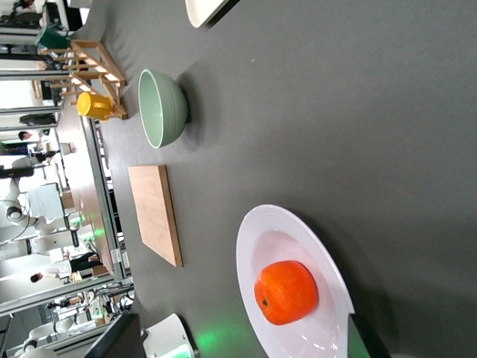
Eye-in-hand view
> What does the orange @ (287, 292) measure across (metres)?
Approx. 0.06 metres
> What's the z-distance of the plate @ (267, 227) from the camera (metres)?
Approx. 0.41 metres
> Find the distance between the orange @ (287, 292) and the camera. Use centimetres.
Approx. 36 centimetres
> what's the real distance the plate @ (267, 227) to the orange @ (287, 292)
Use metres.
Approx. 0.08 metres
